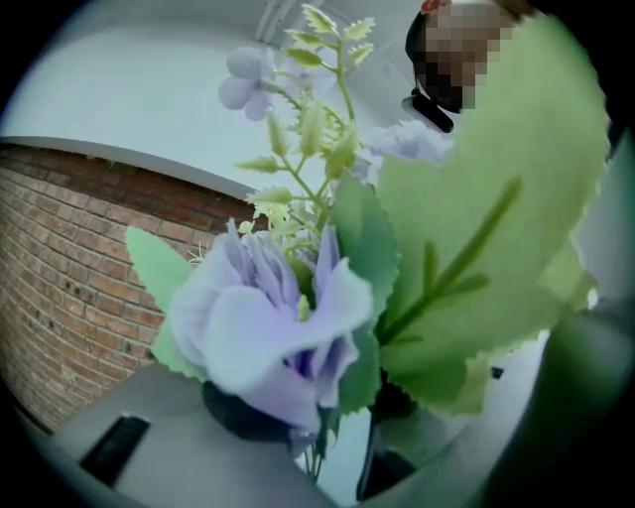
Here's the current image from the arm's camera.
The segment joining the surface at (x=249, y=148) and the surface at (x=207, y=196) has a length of 8.9 in.
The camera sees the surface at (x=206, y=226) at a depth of 17.4 in.
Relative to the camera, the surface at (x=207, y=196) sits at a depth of 17.7 in.
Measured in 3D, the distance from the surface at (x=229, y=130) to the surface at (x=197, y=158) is 6.2 in.
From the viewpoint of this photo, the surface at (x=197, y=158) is 12.8 in away.
